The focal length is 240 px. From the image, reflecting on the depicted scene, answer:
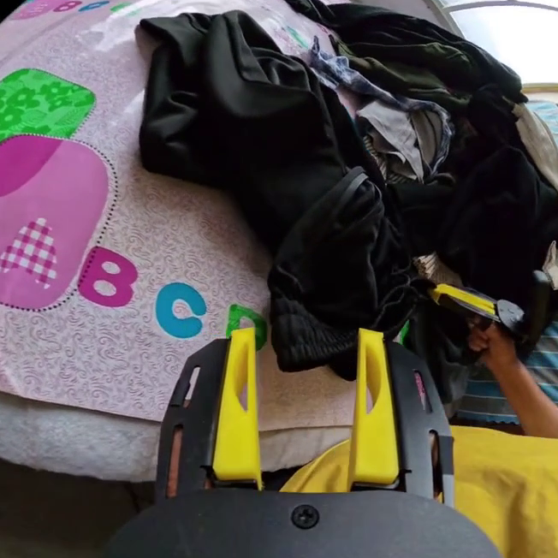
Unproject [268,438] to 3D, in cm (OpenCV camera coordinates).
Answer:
(-1.5, 16.9, 22.0)

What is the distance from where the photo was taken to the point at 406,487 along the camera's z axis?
0.043 metres

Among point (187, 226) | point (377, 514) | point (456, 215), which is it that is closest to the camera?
point (377, 514)

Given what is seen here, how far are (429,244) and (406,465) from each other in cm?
56.6

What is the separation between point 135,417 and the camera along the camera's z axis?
150 millimetres

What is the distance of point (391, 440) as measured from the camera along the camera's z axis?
0.189 feet

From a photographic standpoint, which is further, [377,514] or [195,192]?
[195,192]

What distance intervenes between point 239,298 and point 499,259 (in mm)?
615

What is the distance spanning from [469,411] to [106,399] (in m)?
1.387

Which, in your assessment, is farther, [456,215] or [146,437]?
[456,215]

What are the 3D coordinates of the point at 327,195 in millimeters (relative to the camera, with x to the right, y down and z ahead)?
(42, -77, 213)

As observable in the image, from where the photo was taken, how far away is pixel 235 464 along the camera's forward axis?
55mm

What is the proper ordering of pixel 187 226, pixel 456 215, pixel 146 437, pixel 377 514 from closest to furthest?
1. pixel 377 514
2. pixel 146 437
3. pixel 187 226
4. pixel 456 215

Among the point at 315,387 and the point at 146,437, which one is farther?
the point at 315,387

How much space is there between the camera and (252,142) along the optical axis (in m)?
0.197

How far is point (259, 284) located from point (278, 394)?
0.118 metres

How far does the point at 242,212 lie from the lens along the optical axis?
252mm

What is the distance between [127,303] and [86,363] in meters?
0.056

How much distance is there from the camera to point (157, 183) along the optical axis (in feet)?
0.639

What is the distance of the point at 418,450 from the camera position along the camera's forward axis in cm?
5.3

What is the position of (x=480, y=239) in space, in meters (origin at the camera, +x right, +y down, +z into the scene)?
(0.475, -0.124, 0.457)

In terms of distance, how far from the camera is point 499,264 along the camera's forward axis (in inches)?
17.48

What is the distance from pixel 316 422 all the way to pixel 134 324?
0.238 metres
